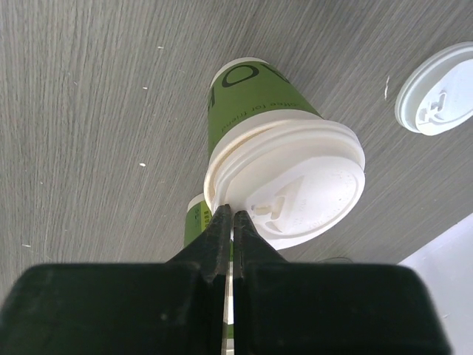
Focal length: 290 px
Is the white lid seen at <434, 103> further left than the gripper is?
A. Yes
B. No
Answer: B.
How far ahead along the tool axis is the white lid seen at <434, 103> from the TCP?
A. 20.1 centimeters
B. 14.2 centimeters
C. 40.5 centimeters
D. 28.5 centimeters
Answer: B.
